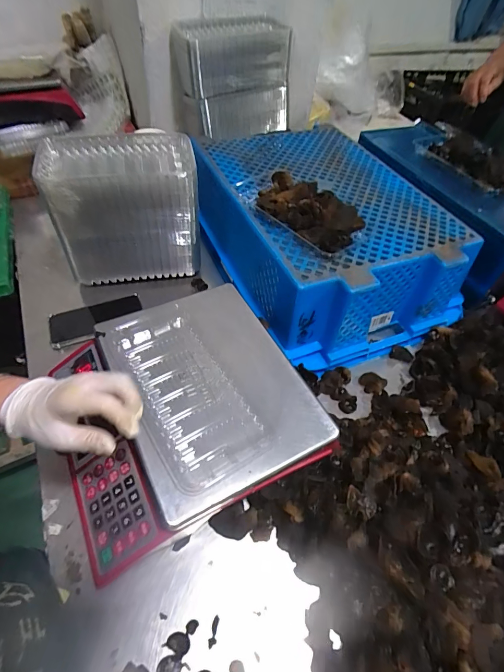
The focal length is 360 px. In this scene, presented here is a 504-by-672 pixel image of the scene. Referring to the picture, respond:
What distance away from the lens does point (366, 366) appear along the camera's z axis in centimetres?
63.8

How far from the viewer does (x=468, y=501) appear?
43.7 centimetres

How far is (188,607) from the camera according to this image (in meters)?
0.393

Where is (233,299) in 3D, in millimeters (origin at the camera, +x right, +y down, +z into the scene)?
(-29, -57, 557)

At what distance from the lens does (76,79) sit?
3.472ft

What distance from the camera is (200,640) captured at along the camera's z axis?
14.80 inches

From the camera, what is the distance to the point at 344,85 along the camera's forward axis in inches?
51.77

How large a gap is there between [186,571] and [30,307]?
1.790ft

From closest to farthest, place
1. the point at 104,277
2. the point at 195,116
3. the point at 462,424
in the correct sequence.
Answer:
the point at 462,424
the point at 104,277
the point at 195,116

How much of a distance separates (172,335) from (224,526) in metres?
0.256

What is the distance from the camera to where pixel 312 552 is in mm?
420

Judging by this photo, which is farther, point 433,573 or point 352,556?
point 352,556

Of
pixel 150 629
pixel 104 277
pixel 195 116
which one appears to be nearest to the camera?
pixel 150 629

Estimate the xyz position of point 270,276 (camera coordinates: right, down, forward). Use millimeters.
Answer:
(30, -96, 574)

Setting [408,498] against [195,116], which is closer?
[408,498]

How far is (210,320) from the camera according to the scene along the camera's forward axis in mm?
526

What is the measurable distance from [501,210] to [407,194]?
0.718 ft

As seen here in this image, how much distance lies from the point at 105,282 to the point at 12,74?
0.719 m

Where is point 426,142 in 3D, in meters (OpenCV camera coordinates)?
(0.438, -0.487, 0.897)

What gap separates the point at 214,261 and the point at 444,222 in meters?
0.444

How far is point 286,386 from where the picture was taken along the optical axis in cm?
45.8

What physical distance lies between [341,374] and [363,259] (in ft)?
0.627
